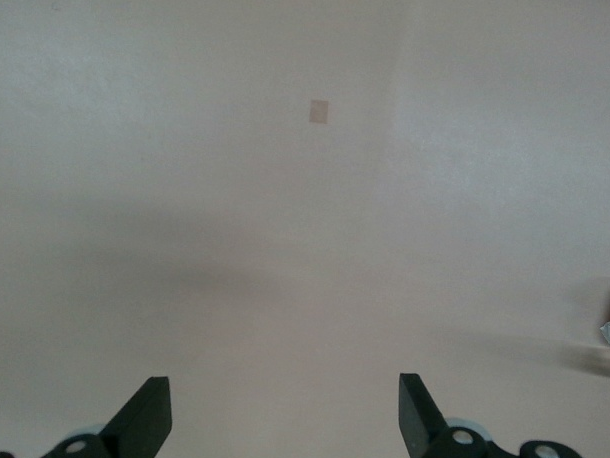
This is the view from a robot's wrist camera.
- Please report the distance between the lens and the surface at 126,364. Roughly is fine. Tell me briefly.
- Close to 58 centimetres.
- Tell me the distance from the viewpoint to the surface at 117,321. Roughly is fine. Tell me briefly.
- Depth: 57 centimetres.
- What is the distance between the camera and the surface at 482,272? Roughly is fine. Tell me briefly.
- About 55 centimetres from the camera.
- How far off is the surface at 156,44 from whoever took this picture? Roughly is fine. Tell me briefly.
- Close to 52 centimetres.
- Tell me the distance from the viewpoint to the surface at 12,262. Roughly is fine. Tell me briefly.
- Looks like 57 centimetres.
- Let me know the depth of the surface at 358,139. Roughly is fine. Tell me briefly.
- It's 53 centimetres away.
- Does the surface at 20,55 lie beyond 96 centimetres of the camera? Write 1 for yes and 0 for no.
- 0
